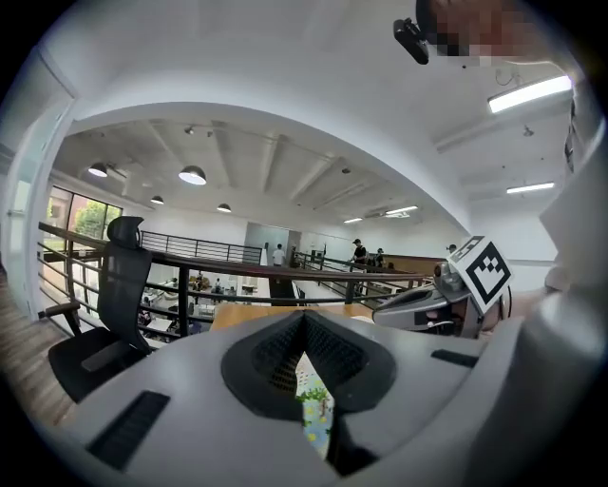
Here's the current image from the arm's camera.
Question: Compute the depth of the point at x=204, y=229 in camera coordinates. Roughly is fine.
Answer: Roughly 562 cm from the viewpoint.

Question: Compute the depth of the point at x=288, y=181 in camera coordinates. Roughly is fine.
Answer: Roughly 510 cm from the viewpoint.

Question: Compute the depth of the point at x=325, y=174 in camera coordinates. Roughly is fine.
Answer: Roughly 413 cm from the viewpoint.

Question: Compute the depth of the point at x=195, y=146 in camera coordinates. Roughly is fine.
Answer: Roughly 292 cm from the viewpoint.

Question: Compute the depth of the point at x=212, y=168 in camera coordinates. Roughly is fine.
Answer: Roughly 417 cm from the viewpoint.

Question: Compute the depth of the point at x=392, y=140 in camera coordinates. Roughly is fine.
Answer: Roughly 140 cm from the viewpoint.

